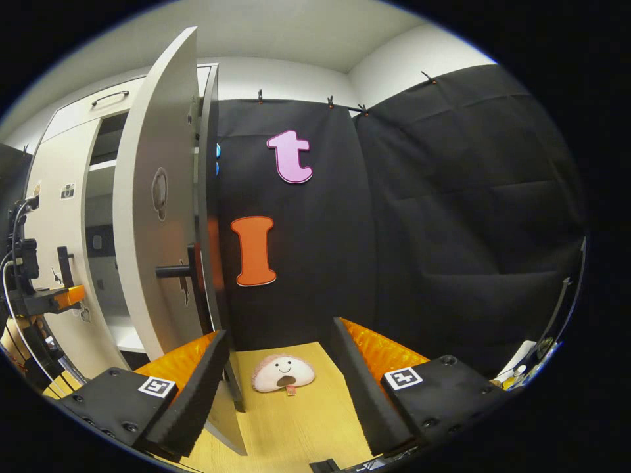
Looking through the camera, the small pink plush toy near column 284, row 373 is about 482 millimeters away.
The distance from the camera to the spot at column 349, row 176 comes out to 984 millimeters.
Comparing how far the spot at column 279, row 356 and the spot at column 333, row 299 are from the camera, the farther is the spot at column 333, row 299.
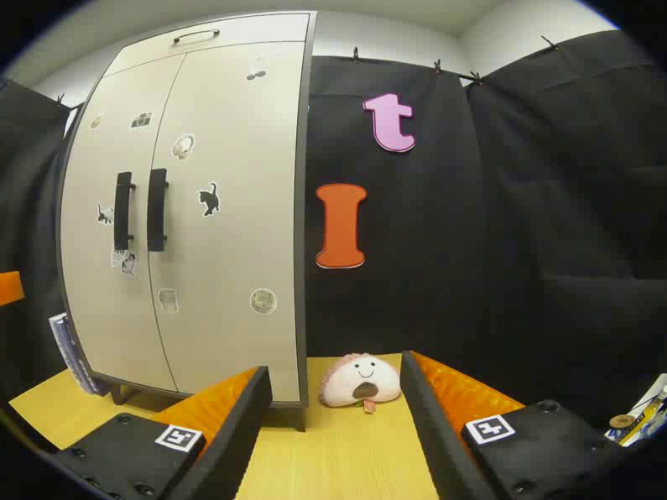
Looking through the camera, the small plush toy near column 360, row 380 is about 607 millimeters away.
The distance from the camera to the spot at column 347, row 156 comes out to 949 millimeters.
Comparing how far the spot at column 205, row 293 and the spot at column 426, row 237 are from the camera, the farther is the spot at column 426, row 237.
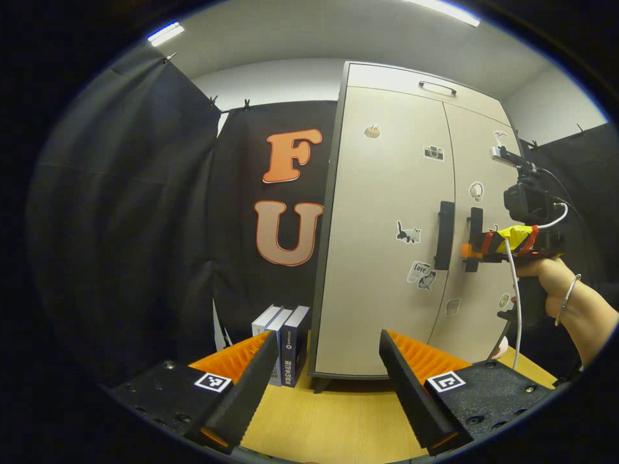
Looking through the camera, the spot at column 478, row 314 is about 329 millimeters away.
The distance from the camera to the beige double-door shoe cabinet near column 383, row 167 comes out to 376 millimeters.
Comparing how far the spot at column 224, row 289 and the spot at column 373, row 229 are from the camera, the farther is the spot at column 224, row 289.
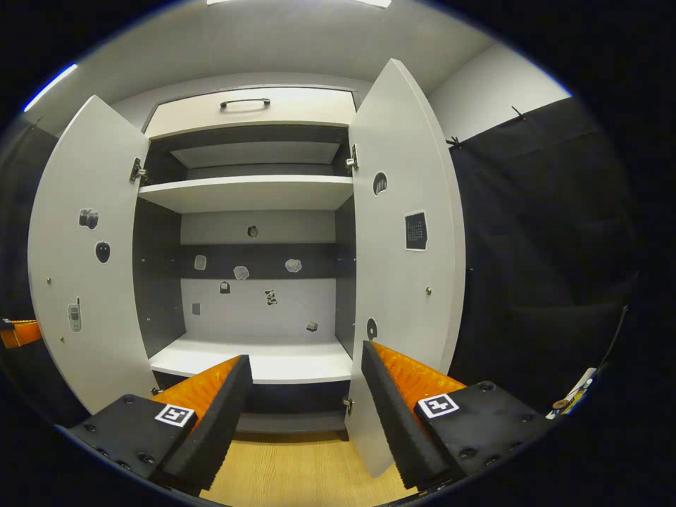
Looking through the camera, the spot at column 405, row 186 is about 249 millimeters away.
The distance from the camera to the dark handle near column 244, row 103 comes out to 374 millimeters.
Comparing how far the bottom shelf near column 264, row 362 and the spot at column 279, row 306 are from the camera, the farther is the spot at column 279, row 306.
